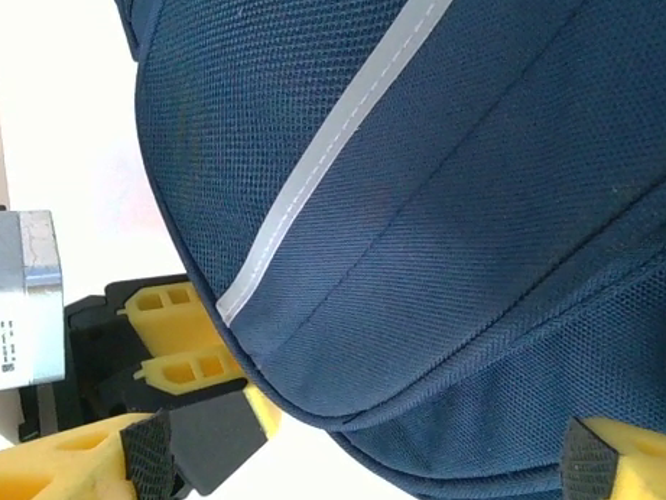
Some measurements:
Seen from the camera, of point (588,234) and point (412,114) the further one is point (412,114).
The range from the camera to point (93,304) is 23.3 centimeters.
A string stretched from point (535,451) to point (93,304) would measure 18.0 centimeters.
The 3D distance between point (308,487) and point (588,234) comes to 28.0 centimeters.
A straight line from point (344,162) to point (412,114) would be 2.1 centimeters long.
Comparing how far point (535,451) and point (308,487) are from the camera, the nearer is point (535,451).
